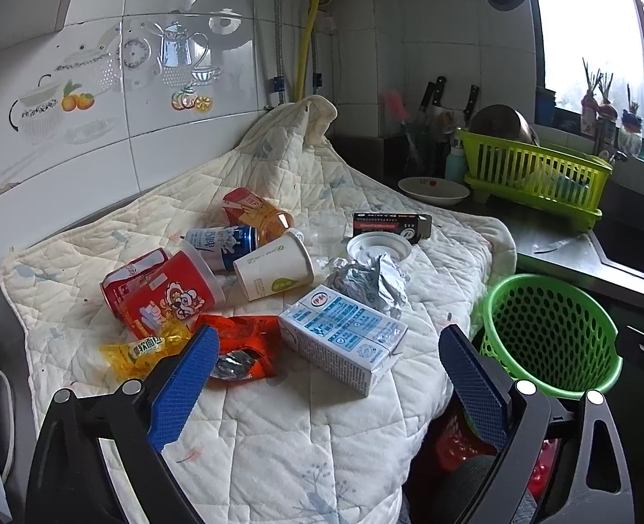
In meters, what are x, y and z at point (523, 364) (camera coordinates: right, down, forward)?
(0.431, 0.226, 0.469)

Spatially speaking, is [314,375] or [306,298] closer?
[314,375]

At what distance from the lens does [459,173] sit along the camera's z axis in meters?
0.703

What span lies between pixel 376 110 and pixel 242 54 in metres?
0.432

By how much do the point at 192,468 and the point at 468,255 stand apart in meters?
0.448

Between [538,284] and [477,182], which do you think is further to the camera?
[477,182]

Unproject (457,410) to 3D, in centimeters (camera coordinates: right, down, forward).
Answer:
(26.0, 29.2, 45.4)

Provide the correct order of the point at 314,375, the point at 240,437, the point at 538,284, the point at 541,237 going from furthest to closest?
the point at 541,237 → the point at 538,284 → the point at 314,375 → the point at 240,437

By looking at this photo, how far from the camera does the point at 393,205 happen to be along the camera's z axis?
58.8 cm

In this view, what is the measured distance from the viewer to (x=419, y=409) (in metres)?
0.216

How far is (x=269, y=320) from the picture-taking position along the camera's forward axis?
29.3 centimetres

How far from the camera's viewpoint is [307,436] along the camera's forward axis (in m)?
0.202

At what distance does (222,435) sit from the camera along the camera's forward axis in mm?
198

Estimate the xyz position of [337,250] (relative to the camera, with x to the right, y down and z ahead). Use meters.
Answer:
(0.024, -0.018, 0.446)

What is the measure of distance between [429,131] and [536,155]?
375 mm

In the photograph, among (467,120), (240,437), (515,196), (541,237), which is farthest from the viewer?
(467,120)

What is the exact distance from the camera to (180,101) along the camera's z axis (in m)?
0.446

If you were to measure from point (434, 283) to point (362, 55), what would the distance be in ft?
2.363

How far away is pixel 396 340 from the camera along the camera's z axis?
9.18 inches

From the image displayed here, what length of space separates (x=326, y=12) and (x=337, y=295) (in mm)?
866

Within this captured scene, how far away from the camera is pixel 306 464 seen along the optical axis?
6.98 inches

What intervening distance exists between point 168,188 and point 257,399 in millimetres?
414

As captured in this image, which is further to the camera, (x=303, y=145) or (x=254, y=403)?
(x=303, y=145)
